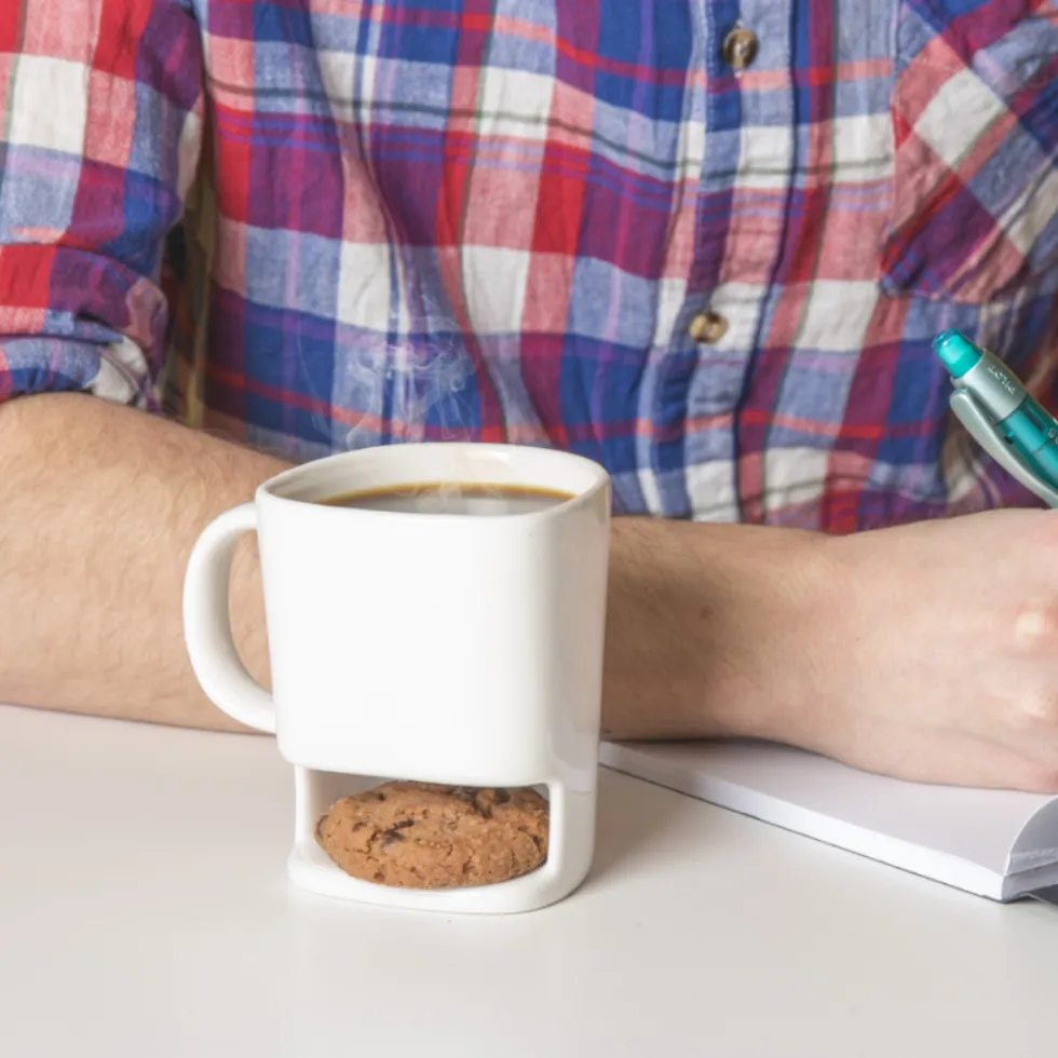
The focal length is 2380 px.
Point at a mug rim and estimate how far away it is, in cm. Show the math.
Position in the image: (448, 448)
Edge pixels: (257, 487), (607, 474)
Span in pixels = sqrt((607 - 257)^2 + (487 - 474)^2) = 350 px
Actual span: about 9.4 cm
Distance from the camera = focal length * actual span / span in pixels = 2380 * 9.4 / 350 = 63.9 cm
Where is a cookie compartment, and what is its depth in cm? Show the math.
Position in the image: (442, 898)
Edge pixels: (295, 842), (588, 862)
Span in pixels = sqrt((588 - 295)^2 + (862 - 842)^2) = 294 px
Actual span: about 7.8 cm
Distance from the camera = focal length * actual span / span in pixels = 2380 * 7.8 / 294 = 63.1 cm
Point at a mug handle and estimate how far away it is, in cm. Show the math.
Position in the image: (218, 622)
Edge pixels: (209, 523), (233, 719)
Span in pixels = sqrt((233 - 209)^2 + (719 - 523)^2) = 197 px
Actual span: about 5.4 cm
Distance from the camera = focal length * actual span / span in pixels = 2380 * 5.4 / 197 = 65.2 cm
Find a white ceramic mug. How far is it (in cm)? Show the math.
Position in the image: (420, 645)
Edge pixels: (284, 473), (588, 865)
Span in pixels = sqrt((588 - 284)^2 + (865 - 473)^2) = 496 px
Actual span: about 12.8 cm
Distance from the camera = focal length * actual span / span in pixels = 2380 * 12.8 / 496 = 61.4 cm
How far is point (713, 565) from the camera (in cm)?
76.1
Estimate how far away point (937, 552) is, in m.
0.731
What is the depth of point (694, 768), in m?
0.708
